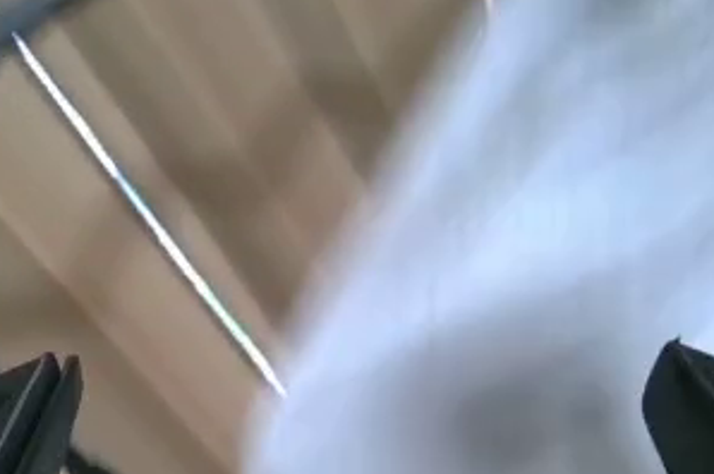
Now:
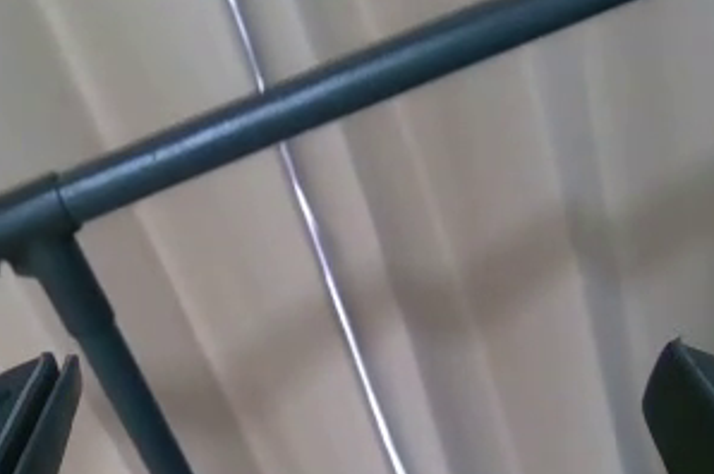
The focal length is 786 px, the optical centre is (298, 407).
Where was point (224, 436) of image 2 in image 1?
[73, 325]
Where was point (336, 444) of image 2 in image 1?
[170, 312]
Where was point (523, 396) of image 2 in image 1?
[319, 238]
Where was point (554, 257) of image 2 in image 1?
[307, 114]
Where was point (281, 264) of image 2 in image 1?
[71, 171]
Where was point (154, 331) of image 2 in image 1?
out of view
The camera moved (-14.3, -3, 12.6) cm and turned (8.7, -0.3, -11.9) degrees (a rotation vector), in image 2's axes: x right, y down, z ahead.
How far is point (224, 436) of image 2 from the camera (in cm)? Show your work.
Match in image 1: (73, 325)
Lens distortion: small
Corrected for the turn = (73, 325) rotated by (-8.7, 0.3, 11.9) degrees = (89, 400)
Disparity in x = 89 − 224 = -135 px
Pixels from centre = 89 − 298 = -209 px
Depth = (focal length × move right − pixels from centre × move ahead) ÷ disparity = (786 × (-14.3) − (-209) × 12.6) ÷ (-135) = (-11239.8 − (-2633.4)) ÷ (-135) = -8606.4 ÷ (-135) = 63.8 cm
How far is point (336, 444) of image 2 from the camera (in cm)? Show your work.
Match in image 1: (170, 312)
Lens distortion: small
Corrected for the turn = (170, 312) rotated by (-8.7, 0.3, 11.9) degrees = (185, 407)
Disparity in x = 185 − 336 = -151 px
Pixels from centre = 185 − 298 = -113 px
Depth = (focal length × move right − pixels from centre × move ahead) ÷ disparity = (786 × (-14.3) − (-113) × 12.6) ÷ (-151) = (-11239.8 − (-1423.8)) ÷ (-151) = -9816 ÷ (-151) = 65.0 cm
